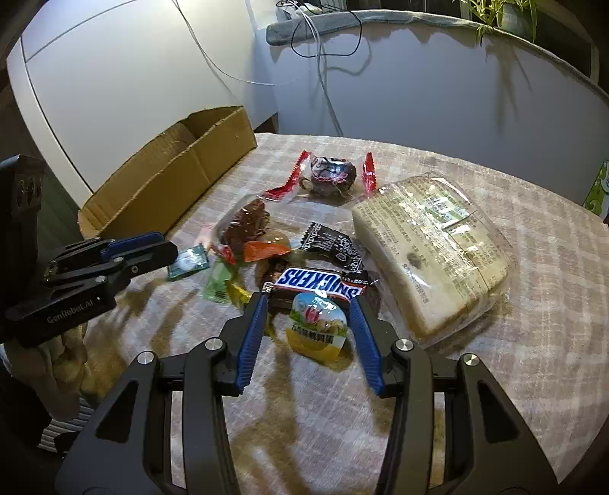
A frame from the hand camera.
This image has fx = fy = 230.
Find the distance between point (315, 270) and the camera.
6.1 inches

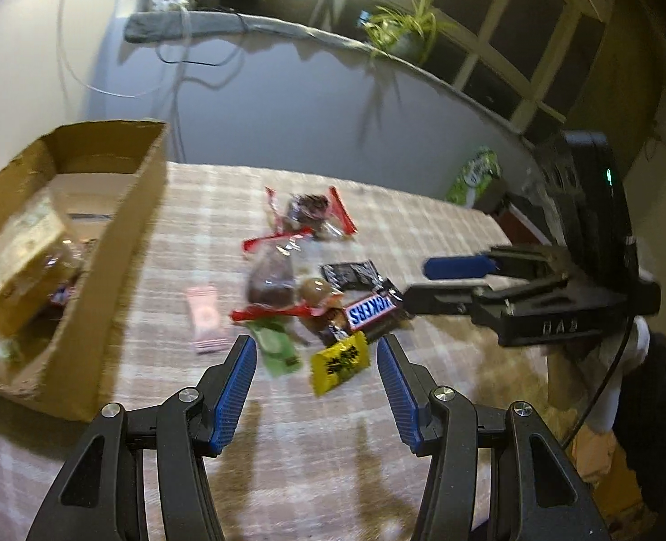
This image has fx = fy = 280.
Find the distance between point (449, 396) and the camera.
2.9 inches

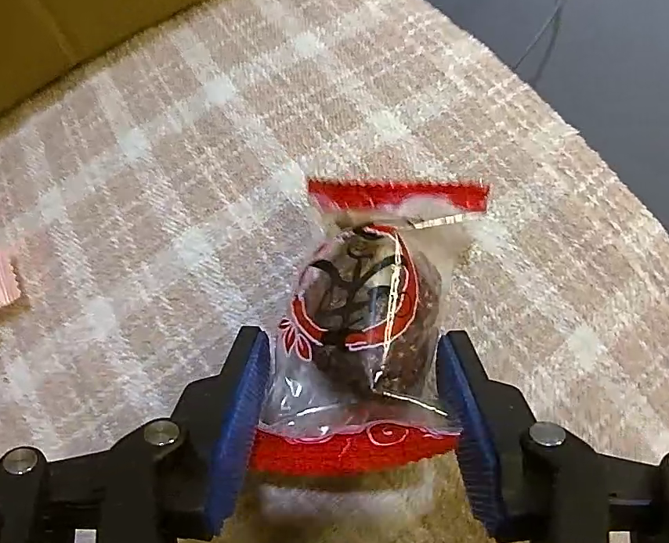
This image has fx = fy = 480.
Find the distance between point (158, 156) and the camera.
6.3 inches

